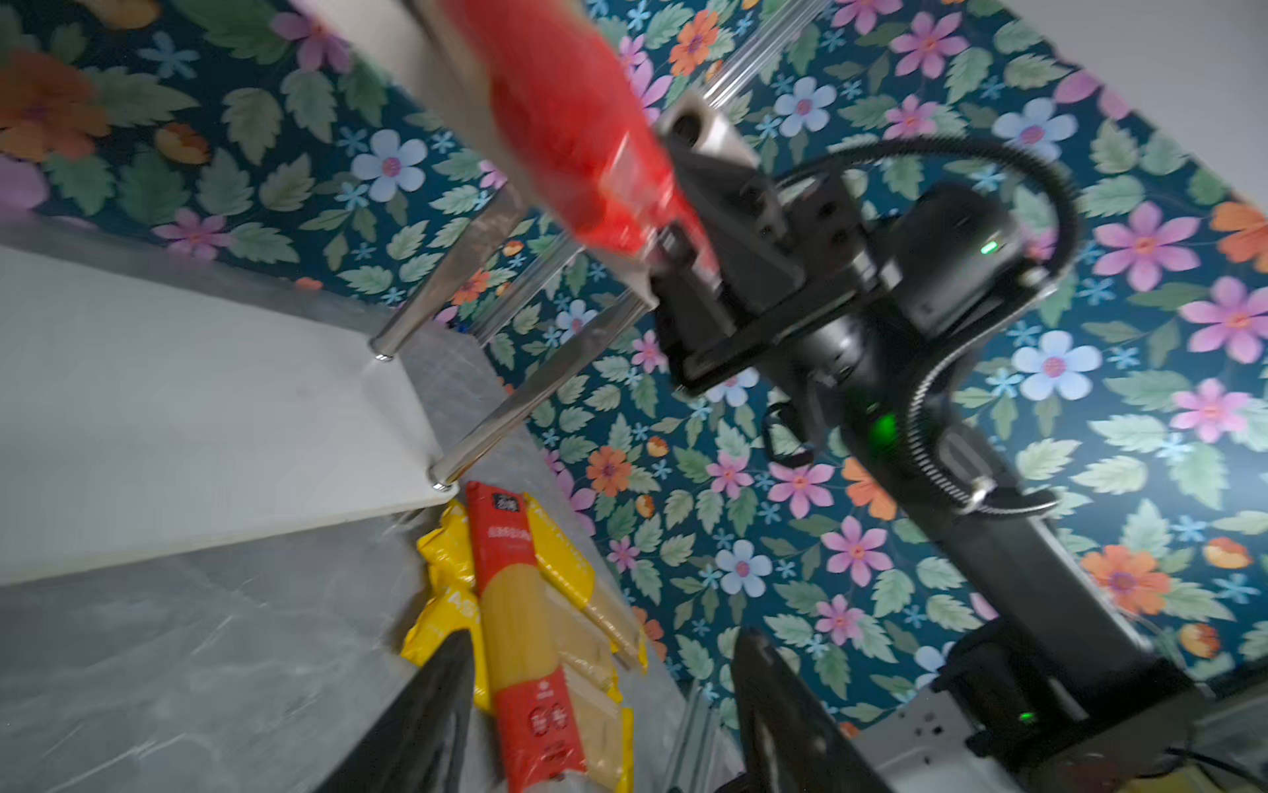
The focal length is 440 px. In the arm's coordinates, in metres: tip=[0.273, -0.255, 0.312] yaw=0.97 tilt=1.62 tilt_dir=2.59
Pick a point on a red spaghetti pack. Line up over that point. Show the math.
Red spaghetti pack: pixel (522, 618)
Going straight down, the gripper lands: below the image
Error right in the image ~ 0.155 m
Error up in the image ~ 0.275 m
Image right, in the arm's axes = (cos(yaw), sin(yaw)) = (cos(0.97), sin(0.97)) = (0.565, 0.825)
Image up, in the arm's axes = (-sin(yaw), cos(yaw)) = (-0.825, 0.565)
Move = error right * image right + error up * image up = 0.155 * (0.565, 0.825) + 0.275 * (-0.825, 0.565) = (-0.139, 0.283) m
Target = tip + move = (0.273, -0.255) + (-0.139, 0.283) = (0.134, 0.028) m
Length of the move = sqrt((-0.139)**2 + 0.283**2) = 0.315 m
Lined up to begin with (within 0.02 m)? 0.315 >= 0.02, so no
